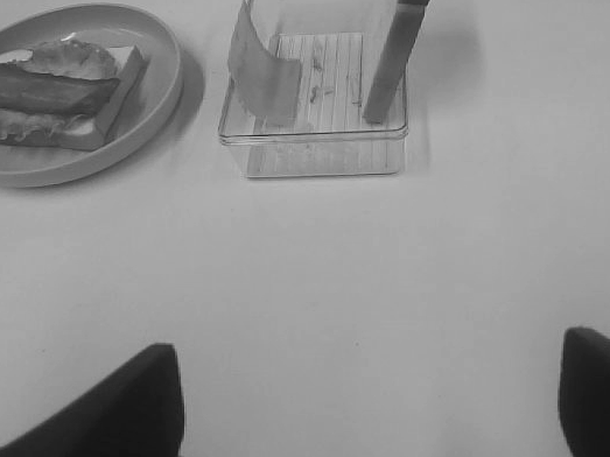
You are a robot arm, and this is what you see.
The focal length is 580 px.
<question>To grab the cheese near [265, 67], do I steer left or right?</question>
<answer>left</answer>
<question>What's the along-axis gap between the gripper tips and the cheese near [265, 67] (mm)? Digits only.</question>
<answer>410</answer>
